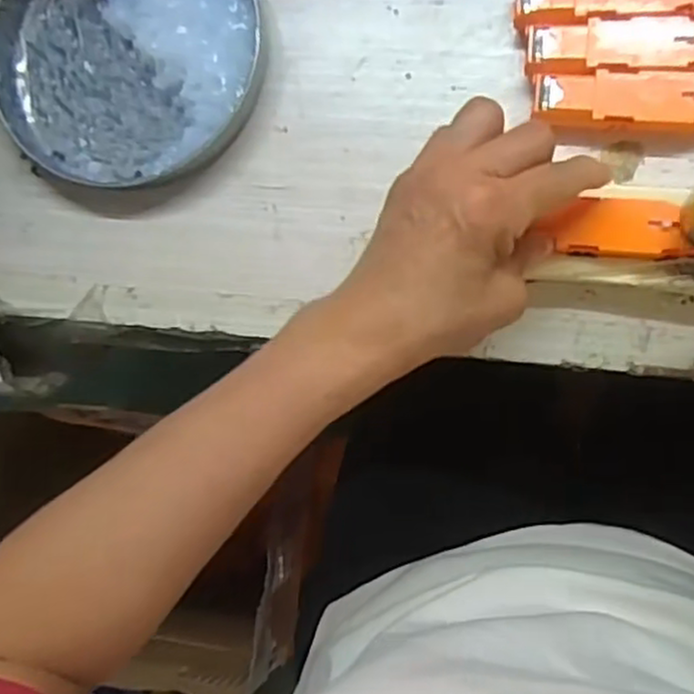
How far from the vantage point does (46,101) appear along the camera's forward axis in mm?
412

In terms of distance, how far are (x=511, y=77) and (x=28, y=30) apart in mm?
264

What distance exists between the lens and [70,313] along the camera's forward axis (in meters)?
0.401

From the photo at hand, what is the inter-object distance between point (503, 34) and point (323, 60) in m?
0.092

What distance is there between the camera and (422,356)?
0.277 metres

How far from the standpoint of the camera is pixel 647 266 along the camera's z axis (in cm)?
31.4

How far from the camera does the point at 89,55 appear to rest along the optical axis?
0.408m

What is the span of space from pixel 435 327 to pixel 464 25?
180mm

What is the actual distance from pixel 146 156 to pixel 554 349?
23.2cm

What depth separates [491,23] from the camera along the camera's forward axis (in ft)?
1.163

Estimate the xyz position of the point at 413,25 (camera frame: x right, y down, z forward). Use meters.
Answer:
(0.035, -0.163, 0.366)

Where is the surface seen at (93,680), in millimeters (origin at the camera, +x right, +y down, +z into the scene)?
(-95, 128, 289)

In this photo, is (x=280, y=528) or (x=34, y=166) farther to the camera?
(x=280, y=528)

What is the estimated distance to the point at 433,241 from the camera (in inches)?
10.44

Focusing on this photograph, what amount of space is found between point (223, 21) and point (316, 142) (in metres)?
0.073

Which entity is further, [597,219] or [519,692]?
[597,219]

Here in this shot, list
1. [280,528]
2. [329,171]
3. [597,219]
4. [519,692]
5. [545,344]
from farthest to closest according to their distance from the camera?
[280,528] > [329,171] > [545,344] > [597,219] > [519,692]

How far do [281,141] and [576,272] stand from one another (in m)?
0.167

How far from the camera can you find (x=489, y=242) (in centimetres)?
25.8

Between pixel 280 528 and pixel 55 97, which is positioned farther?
pixel 280 528

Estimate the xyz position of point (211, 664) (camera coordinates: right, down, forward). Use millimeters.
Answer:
(-134, 323, 753)

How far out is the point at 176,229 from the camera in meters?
0.388

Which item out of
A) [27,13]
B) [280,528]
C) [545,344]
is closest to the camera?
[545,344]
